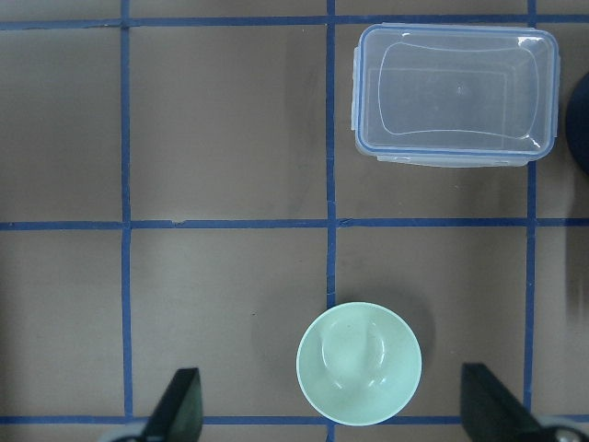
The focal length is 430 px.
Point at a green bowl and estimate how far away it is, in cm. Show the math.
Location: (359, 354)
Endpoints: (296, 364), (421, 364)
Size in pixels = 421 - 296 = 125 px
Real size: about 13.4 cm
Distance from the camera = focal length * real size / size in pixels = 430 * 13.4 / 125 = 46.1 cm
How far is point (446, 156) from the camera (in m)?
0.428
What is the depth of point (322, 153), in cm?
50.3
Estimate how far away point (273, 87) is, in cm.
50.1
